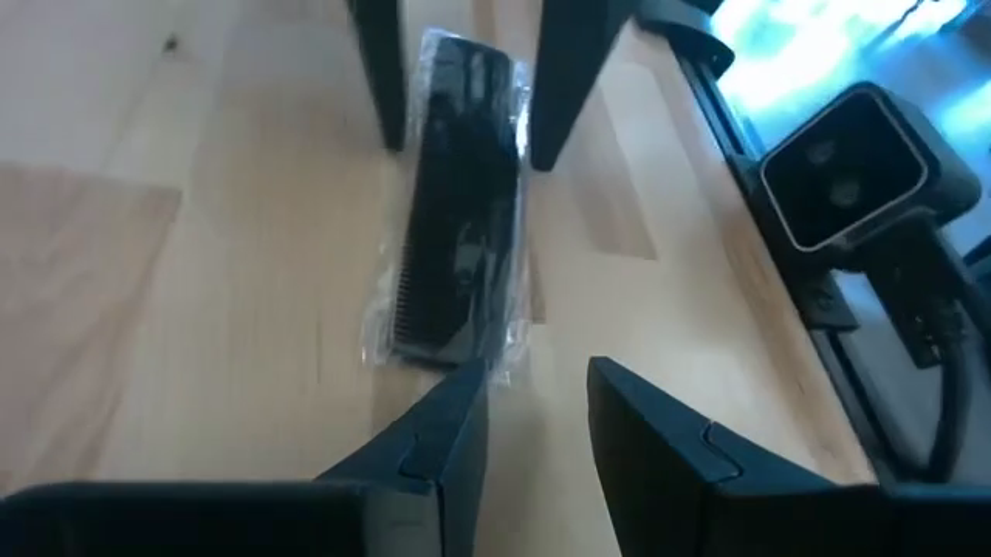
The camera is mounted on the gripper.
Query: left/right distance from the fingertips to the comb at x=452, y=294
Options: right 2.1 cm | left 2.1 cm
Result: left 2.1 cm
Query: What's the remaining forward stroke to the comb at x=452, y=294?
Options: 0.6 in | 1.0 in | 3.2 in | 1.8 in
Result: 0.6 in
